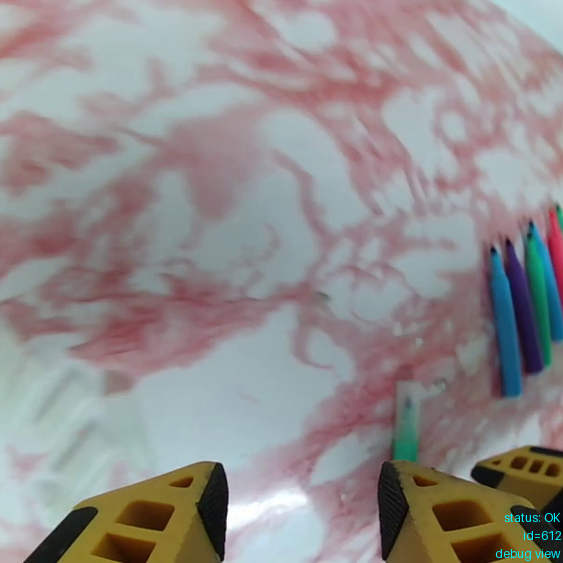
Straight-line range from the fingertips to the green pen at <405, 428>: 154 millimetres.
